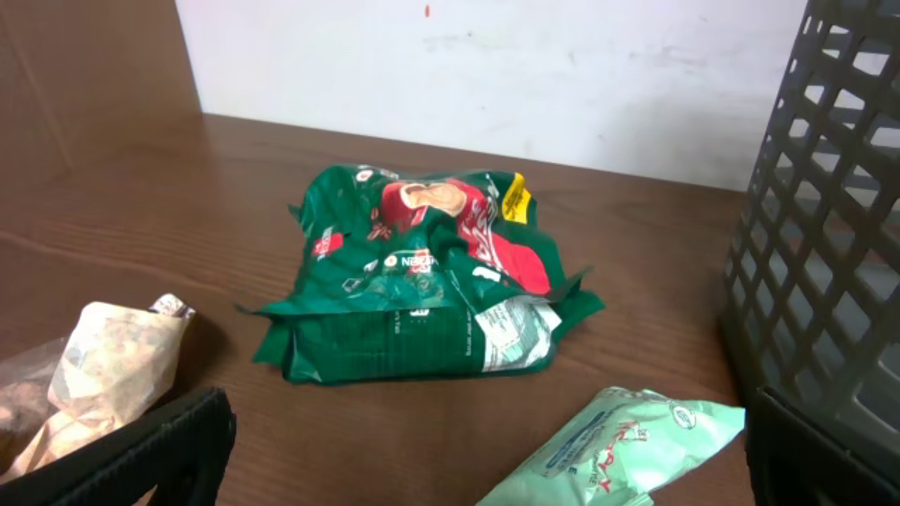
how far r the fingers from the green Nescafe bag at x=436, y=295
Report lengths in centimetres. Tell me briefly.
=> Measured from the fingertips, the green Nescafe bag at x=436, y=295 is 18.1 centimeters away.
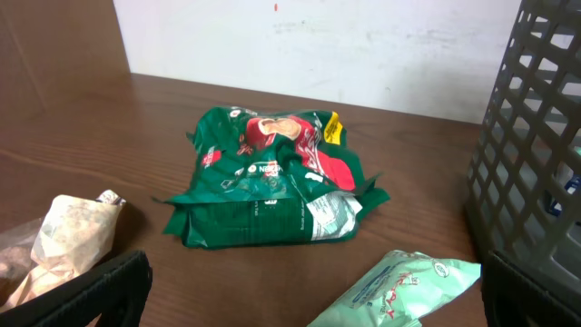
how far r the fingers from the green Nescafe bag at x=281, y=191
Report lengths in centimetres. Tell me briefly.
=> Measured from the fingertips, the green Nescafe bag at x=281, y=191 is 18.1 centimeters away.
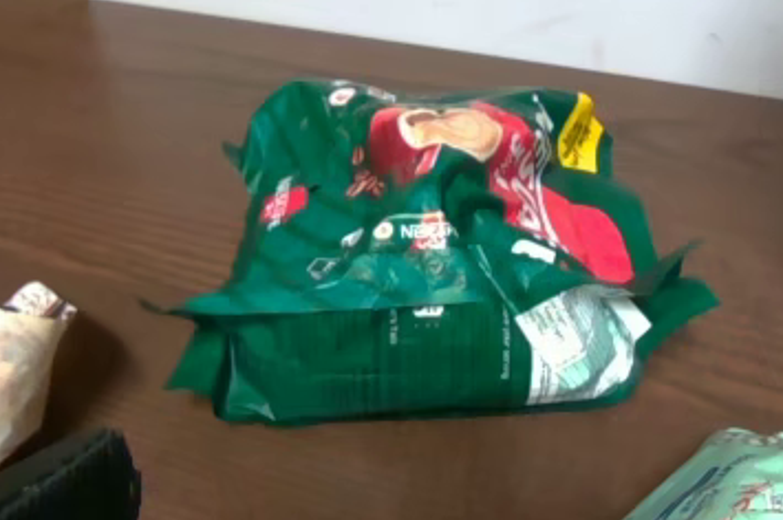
how far r the fingers from the green Nescafe bag at x=455, y=285
Report lengths in centimetres. Tell me briefly.
=> Measured from the fingertips, the green Nescafe bag at x=455, y=285 is 18.1 centimeters away.
